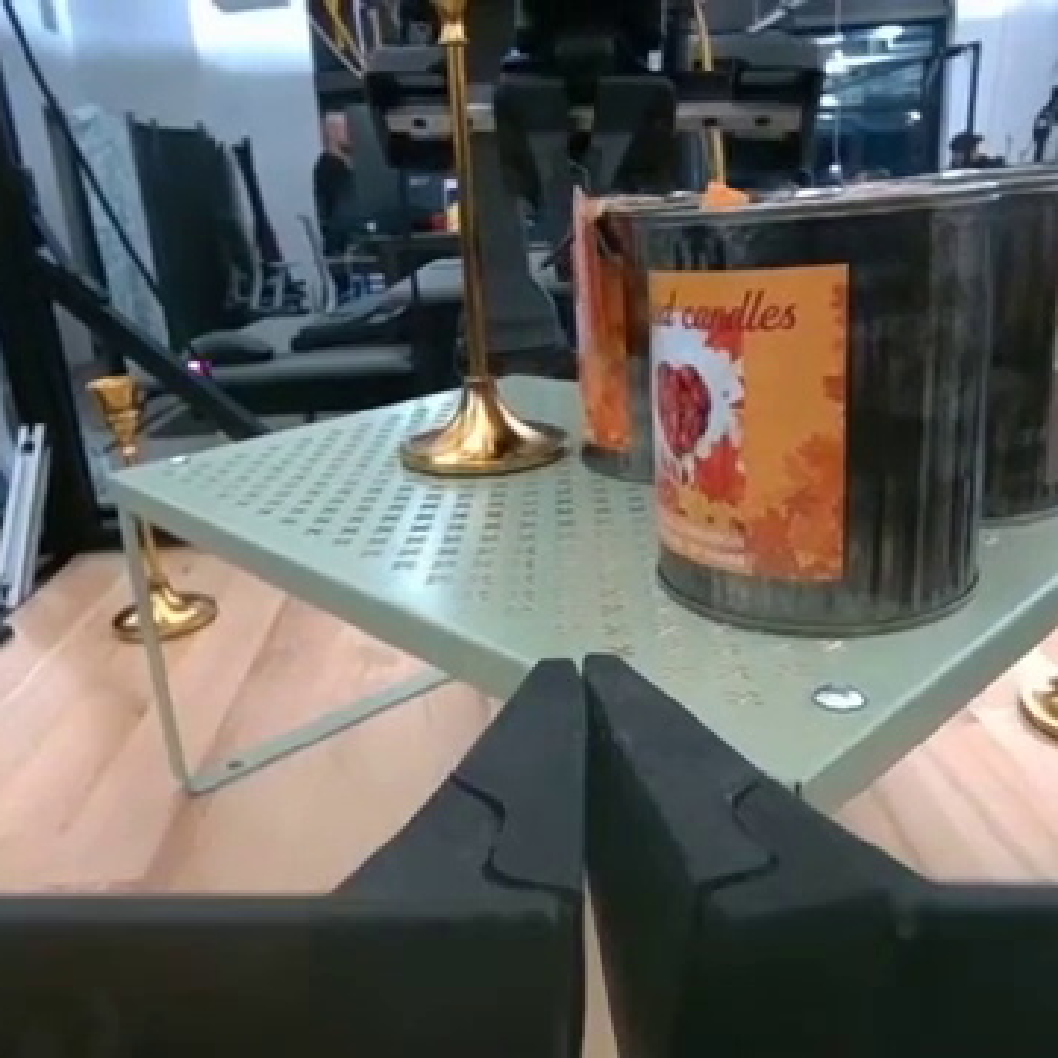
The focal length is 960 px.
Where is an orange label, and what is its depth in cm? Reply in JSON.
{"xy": [747, 324], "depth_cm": 17.0}
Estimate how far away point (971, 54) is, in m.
3.37
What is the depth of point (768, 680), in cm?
17.9
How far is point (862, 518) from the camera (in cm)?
17.7
